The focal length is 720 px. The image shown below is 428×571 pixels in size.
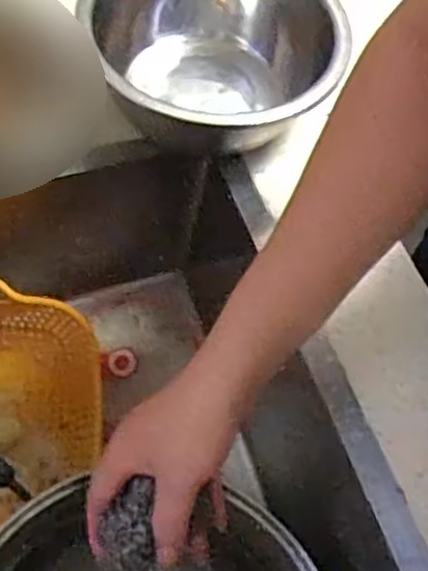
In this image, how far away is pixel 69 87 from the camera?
608mm

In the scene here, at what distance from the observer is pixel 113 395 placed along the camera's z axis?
2.446 ft

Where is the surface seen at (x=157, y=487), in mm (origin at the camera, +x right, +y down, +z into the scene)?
(-36, 121, 471)

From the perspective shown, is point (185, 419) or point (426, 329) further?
point (426, 329)

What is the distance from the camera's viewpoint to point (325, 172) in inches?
17.17

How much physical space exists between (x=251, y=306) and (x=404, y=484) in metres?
0.177

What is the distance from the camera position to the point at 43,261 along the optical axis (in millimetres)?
734

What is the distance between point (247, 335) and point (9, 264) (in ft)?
1.181

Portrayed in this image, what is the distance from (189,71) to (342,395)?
337mm

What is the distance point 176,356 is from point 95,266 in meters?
0.126

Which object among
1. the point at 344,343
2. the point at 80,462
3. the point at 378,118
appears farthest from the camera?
the point at 80,462

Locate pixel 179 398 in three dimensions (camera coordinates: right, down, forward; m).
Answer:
(-0.022, 0.068, 0.466)

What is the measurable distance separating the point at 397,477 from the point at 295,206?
21.0 centimetres

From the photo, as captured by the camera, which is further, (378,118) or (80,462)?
(80,462)

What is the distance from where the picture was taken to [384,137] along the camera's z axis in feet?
1.385

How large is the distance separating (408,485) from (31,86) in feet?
1.412

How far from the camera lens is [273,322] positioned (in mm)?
452

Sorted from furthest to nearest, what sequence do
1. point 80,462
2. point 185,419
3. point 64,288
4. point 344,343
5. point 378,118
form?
point 64,288 > point 80,462 > point 344,343 > point 185,419 > point 378,118

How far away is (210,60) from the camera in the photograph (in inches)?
27.20

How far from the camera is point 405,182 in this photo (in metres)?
0.431

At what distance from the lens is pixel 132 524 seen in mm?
476

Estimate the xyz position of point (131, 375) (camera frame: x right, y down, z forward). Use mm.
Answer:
(-84, 88, 753)
